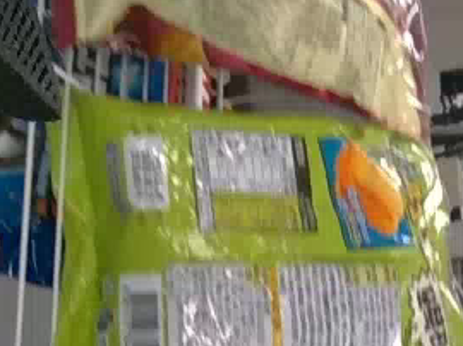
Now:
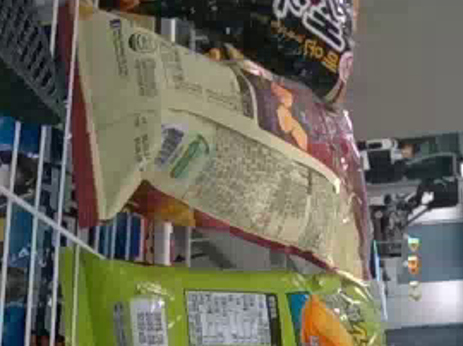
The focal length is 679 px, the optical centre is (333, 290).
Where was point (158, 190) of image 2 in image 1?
[157, 17]
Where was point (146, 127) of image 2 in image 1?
out of view
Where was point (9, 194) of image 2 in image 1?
hidden
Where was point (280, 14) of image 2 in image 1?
out of view
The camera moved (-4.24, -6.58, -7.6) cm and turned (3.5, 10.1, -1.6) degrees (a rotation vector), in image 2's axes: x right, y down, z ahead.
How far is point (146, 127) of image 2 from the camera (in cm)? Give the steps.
Same point in image 1: out of view, so can't triangulate
Depth by eye ~ 38.5 cm
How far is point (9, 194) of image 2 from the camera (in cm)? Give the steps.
Same point in image 1: hidden, so can't triangulate
Depth by eye ~ 46.1 cm
